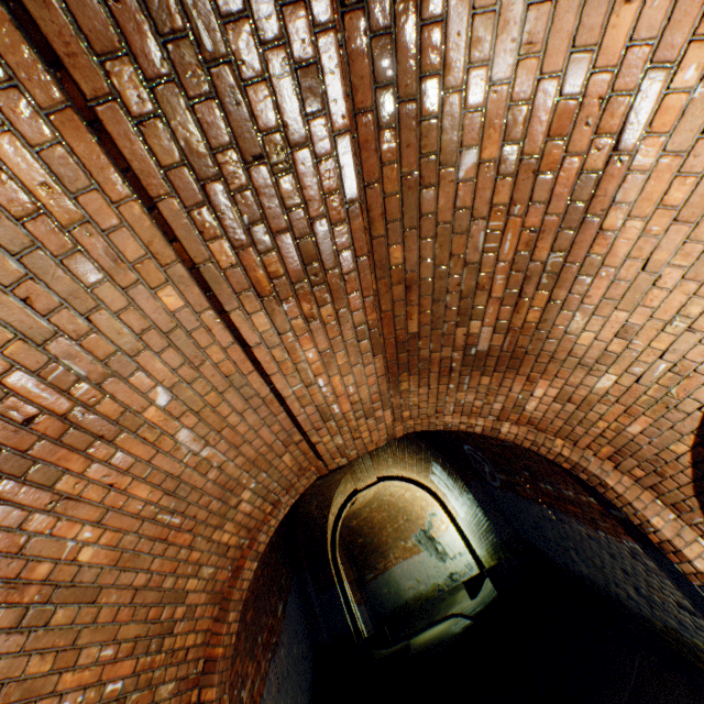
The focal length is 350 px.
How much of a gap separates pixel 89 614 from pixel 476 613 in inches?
323

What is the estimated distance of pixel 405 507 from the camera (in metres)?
15.3

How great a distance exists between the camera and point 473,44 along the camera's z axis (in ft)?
4.34

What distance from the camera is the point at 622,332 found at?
7.52 feet

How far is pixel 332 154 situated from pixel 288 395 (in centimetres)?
162

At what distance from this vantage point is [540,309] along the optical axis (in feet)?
7.86

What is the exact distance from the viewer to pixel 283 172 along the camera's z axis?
1.41 meters

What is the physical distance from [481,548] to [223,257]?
39.5ft

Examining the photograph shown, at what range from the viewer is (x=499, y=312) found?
2.51 metres

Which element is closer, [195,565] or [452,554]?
[195,565]

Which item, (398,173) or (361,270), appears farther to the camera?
(361,270)

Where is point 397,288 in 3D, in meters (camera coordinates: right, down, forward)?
(0.30, -0.42, 2.31)

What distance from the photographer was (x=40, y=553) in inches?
65.1

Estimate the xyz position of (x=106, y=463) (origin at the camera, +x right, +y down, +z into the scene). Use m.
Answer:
(-1.29, 0.58, 1.84)

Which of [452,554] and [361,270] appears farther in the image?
[452,554]

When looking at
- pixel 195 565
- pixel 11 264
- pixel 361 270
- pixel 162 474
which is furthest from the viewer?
pixel 195 565

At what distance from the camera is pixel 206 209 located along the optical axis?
1.39 metres

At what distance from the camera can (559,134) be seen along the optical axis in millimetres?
1545

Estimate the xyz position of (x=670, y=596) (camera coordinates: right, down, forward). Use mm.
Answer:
(3354, 2578, 3707)

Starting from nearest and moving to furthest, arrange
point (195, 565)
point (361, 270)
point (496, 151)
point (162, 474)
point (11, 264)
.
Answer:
point (11, 264) → point (496, 151) → point (361, 270) → point (162, 474) → point (195, 565)

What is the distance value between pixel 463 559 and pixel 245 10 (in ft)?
50.8

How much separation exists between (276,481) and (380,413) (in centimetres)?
122

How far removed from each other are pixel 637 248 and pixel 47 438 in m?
3.00
